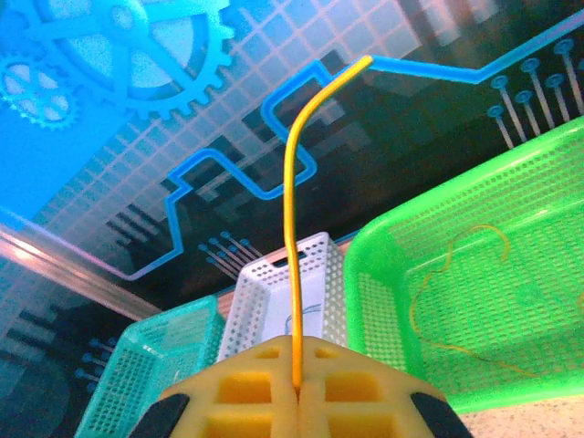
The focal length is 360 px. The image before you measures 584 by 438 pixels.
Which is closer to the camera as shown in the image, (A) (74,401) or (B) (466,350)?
(B) (466,350)

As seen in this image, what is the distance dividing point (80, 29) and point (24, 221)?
49.0cm

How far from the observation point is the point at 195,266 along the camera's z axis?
0.829 m

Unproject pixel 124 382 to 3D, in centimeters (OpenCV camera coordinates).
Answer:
(-37.1, 35.2, 77.9)

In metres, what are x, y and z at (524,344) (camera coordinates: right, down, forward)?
(0.248, 0.131, 0.380)

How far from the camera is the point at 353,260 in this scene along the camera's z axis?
1.625 feet

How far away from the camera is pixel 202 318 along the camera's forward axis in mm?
713

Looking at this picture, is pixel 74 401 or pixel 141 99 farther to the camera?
pixel 74 401

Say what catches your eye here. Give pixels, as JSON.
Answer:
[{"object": "yellow cable", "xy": [292, 228]}]

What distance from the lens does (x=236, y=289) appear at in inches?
26.08

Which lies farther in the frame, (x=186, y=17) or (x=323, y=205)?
(x=323, y=205)

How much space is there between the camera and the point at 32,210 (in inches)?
29.02

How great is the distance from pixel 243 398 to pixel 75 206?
0.778m

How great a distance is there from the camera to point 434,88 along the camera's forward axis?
0.482 metres

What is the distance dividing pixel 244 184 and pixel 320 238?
169mm

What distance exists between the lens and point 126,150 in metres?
0.605

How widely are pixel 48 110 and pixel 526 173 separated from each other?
694 mm

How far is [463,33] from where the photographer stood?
43.1 cm
